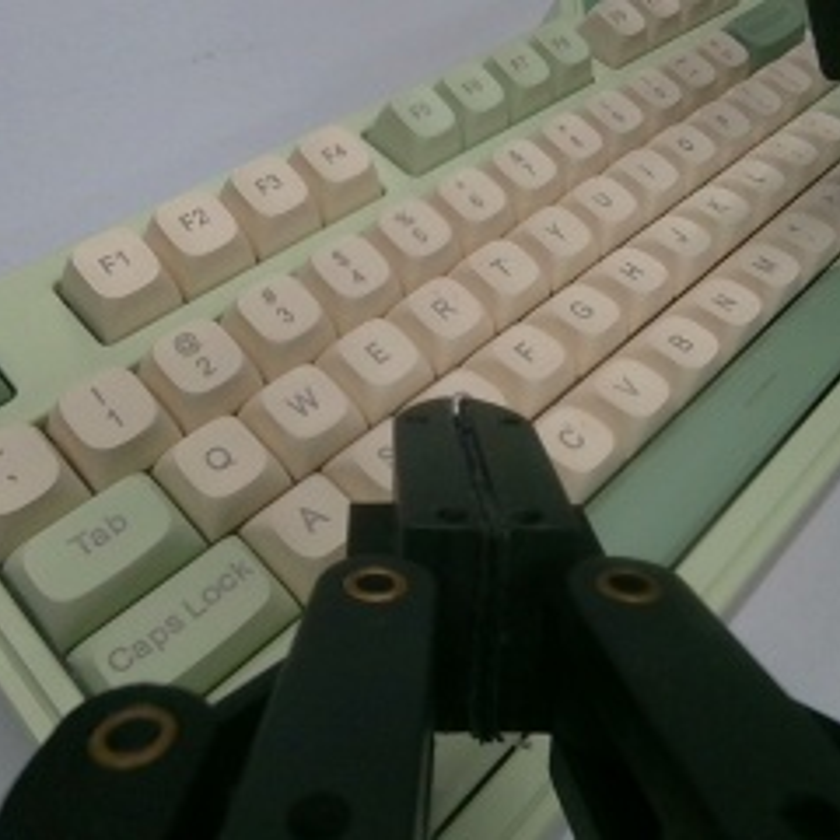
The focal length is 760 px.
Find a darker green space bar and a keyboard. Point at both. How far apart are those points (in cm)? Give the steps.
Darker green space bar: at (666, 498), depth ≈ 13.8 cm
Keyboard: at (645, 236), depth ≈ 17.7 cm
Offset in the image plane ≈ 5.8 cm
Depth offset = 17.7 - 13.8 = 3.9 cm
Distance = sqrt(offset in the image plane^2 + depth offset^2) = sqrt(5.8^2 + 3.9^2) = 7.0 cm
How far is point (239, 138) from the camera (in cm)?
23.2
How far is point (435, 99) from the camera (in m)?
0.186
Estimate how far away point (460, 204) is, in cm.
16.9
